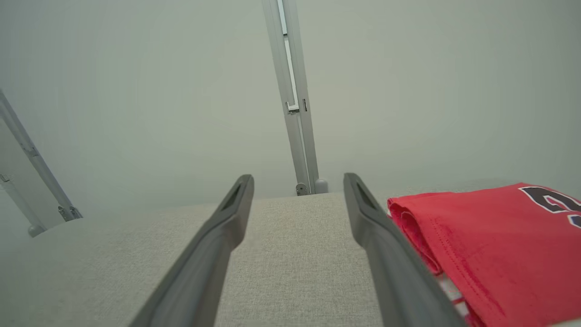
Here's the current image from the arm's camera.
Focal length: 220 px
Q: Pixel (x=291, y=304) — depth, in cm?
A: 23.3
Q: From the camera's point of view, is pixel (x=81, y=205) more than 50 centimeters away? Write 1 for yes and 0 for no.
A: 1
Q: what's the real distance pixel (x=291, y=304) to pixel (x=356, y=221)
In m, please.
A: 0.195
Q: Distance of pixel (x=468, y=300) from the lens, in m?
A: 0.164
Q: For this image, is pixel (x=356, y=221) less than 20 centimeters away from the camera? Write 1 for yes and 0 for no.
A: 1
